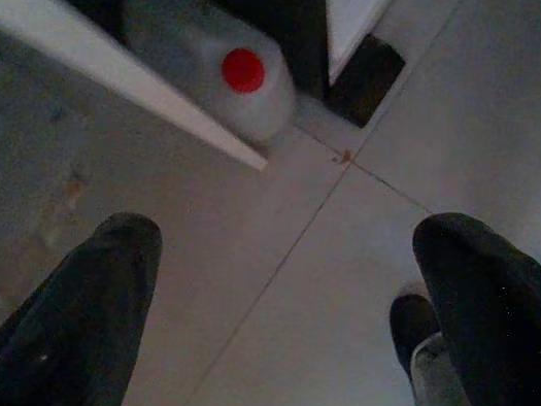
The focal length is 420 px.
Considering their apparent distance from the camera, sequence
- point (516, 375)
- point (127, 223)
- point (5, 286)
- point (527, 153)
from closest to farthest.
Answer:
point (516, 375) → point (127, 223) → point (527, 153) → point (5, 286)

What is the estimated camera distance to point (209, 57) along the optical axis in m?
0.482

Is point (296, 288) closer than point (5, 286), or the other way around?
point (296, 288)

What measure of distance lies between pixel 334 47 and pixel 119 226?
50.3 cm

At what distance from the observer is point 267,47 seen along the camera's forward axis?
476 mm

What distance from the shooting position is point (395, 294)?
2.041 feet

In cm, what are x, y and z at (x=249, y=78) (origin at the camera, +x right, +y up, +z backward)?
(-2.3, 13.6, -46.4)

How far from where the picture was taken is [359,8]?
0.536 metres

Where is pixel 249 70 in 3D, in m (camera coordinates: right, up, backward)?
(-0.023, 0.145, -0.462)

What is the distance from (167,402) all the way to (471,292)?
710 millimetres

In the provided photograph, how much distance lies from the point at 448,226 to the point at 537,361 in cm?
3.7

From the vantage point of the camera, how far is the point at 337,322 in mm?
637

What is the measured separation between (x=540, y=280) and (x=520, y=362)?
14 mm

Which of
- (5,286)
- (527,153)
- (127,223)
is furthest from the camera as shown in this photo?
(5,286)

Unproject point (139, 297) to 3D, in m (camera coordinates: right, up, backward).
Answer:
(-0.027, -0.019, -0.084)

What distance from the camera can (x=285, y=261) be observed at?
25.73 inches

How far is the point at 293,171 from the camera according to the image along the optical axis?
25.76 inches

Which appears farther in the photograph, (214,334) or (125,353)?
(214,334)

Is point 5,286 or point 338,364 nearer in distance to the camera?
point 338,364

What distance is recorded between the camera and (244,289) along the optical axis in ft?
2.180

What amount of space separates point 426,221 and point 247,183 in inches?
22.41

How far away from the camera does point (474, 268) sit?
78 mm

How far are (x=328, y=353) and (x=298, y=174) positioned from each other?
10.96 inches
